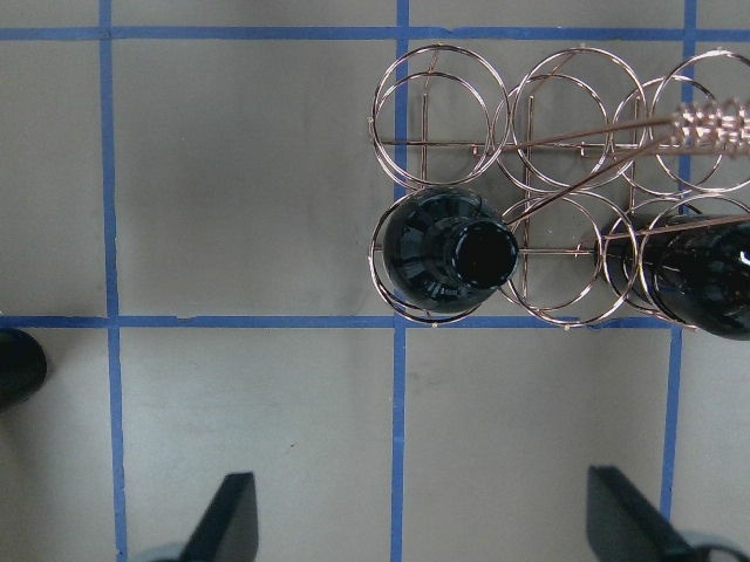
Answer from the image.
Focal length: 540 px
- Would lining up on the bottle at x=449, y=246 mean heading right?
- Yes.
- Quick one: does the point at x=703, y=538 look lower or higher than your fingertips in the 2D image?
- The point at x=703, y=538 is lower in the 2D image.
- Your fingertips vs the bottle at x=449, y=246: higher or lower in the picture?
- The fingertips are lower in the picture.
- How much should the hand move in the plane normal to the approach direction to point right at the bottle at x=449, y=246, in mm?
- Move 15 mm to the right and 68 mm up.
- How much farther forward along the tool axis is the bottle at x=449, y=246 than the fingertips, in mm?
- 54 mm in the pointing direction.
